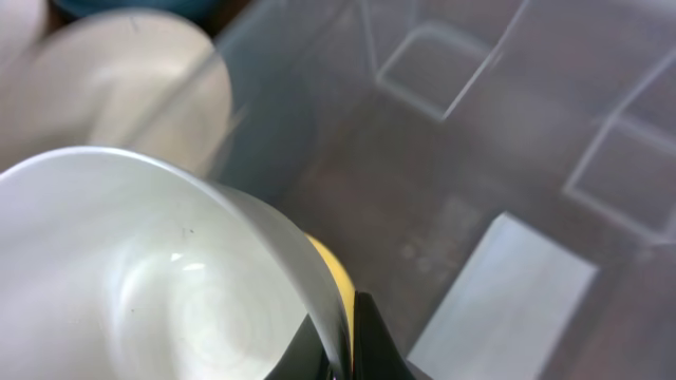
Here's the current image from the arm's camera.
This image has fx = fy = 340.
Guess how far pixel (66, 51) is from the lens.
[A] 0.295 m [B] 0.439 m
A
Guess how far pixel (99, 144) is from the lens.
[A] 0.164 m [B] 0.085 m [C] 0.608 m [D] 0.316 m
D
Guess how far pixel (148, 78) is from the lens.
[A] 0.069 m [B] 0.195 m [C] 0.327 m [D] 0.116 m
C
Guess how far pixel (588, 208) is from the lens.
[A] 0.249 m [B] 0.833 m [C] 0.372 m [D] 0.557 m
A
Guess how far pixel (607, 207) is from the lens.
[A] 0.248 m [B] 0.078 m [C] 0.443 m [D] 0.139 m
A
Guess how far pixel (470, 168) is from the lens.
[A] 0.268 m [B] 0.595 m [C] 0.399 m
A
